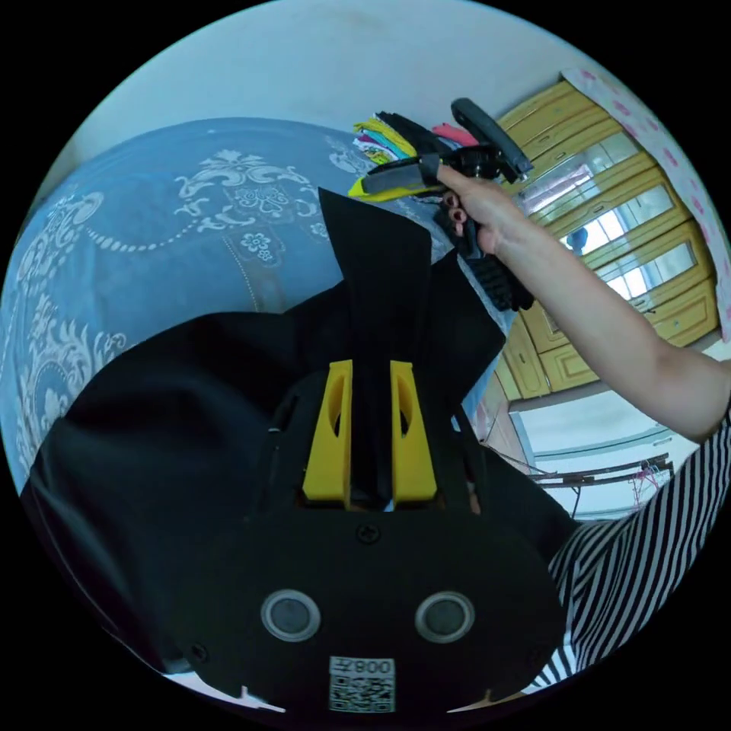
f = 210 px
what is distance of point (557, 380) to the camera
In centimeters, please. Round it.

142 centimeters

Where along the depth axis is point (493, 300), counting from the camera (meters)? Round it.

0.60 meters

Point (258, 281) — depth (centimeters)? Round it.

23 centimeters

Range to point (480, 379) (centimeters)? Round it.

40 centimeters

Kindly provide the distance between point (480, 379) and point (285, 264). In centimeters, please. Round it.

41 centimeters

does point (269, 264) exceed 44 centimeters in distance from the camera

No

